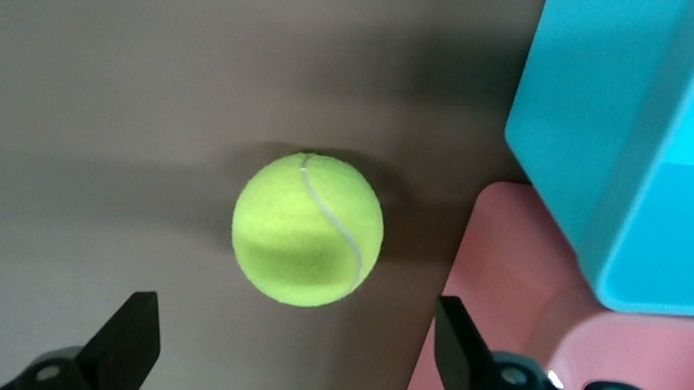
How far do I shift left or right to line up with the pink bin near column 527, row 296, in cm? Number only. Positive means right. +8.4
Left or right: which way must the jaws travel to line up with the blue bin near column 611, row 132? right
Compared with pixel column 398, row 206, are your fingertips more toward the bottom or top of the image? Bottom.
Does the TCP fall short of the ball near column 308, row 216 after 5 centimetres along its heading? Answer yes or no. No.
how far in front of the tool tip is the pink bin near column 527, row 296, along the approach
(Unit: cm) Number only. 1.0
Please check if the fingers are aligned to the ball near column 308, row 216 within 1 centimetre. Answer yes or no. No.
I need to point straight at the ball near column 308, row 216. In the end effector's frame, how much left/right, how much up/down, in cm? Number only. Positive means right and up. +0.2, +2.4
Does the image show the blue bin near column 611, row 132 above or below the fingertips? Above.
